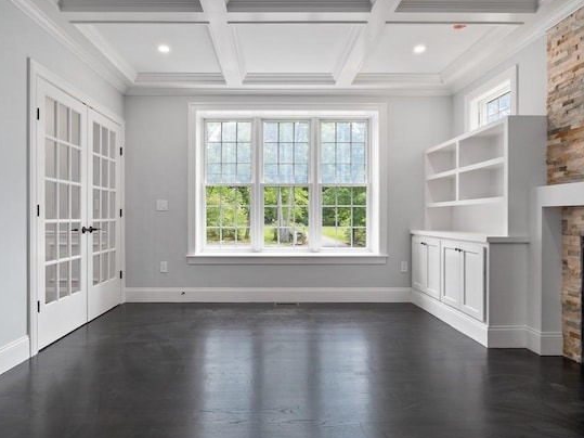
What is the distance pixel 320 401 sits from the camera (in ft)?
7.46

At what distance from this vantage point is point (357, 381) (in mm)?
2571

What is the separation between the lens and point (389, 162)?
5.01 meters

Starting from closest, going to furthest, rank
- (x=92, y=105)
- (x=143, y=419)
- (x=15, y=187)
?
(x=143, y=419) < (x=15, y=187) < (x=92, y=105)

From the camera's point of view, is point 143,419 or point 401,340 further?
point 401,340

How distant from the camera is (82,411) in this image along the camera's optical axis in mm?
2102

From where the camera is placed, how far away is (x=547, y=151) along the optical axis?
3.29m

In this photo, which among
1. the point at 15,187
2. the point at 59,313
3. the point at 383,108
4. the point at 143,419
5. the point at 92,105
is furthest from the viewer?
the point at 383,108

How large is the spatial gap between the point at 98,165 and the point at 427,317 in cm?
385

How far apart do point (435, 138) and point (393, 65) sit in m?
1.11

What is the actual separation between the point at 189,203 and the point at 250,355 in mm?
2419

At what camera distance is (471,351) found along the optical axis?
127 inches

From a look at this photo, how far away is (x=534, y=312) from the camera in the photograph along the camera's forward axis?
3258 millimetres

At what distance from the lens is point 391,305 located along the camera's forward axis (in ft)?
15.8

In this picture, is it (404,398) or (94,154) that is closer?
(404,398)

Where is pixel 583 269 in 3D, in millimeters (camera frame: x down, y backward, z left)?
(363, -2960, -2092)

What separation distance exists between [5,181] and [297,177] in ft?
10.7

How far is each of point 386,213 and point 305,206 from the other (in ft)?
3.36

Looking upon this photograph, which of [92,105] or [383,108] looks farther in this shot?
[383,108]

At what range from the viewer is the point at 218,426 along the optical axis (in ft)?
6.51

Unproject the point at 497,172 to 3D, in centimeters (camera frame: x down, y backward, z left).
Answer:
(-45, -402, -202)

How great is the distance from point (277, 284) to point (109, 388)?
2.73 metres

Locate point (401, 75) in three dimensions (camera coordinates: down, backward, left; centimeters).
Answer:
(-167, -473, -127)
